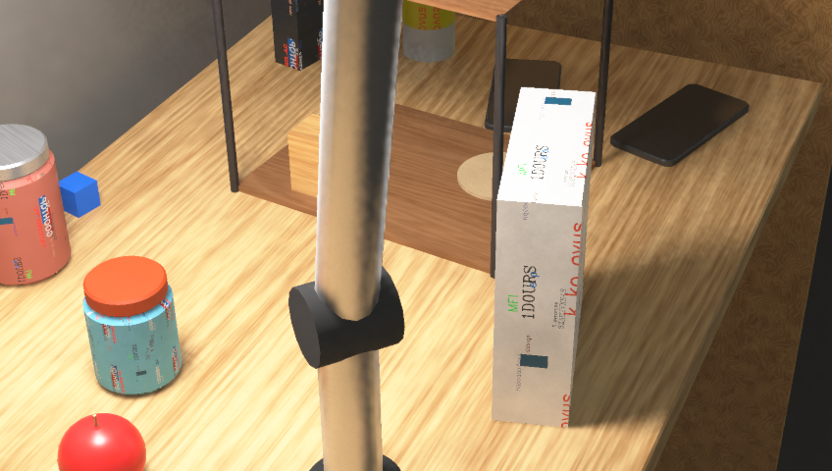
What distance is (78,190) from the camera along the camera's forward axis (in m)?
1.329

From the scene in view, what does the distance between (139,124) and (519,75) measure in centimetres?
41.4

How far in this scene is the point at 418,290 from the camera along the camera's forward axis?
123.9 centimetres

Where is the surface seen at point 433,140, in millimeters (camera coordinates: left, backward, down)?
(-18, -1442, -97)

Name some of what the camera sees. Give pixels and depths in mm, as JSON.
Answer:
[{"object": "cube", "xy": [79, 194], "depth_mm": 1332}, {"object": "box", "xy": [541, 255], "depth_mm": 1003}]

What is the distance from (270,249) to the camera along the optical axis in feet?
4.246

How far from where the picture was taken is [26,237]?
1.221 m

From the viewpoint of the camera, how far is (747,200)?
1.354m

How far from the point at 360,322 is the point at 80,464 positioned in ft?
0.828

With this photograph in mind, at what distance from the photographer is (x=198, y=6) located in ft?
5.457

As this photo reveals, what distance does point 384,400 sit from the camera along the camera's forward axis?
111.9cm

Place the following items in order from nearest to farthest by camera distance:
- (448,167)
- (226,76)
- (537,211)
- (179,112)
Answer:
(537,211) → (226,76) → (448,167) → (179,112)

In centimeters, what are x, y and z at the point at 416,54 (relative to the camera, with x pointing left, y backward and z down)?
(-0.1, -159.7, -20.5)

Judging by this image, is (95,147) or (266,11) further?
(266,11)

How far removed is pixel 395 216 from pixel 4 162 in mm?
358

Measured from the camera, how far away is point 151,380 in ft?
3.665

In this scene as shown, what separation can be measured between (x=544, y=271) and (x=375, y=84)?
0.295 meters

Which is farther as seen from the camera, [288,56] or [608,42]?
[288,56]
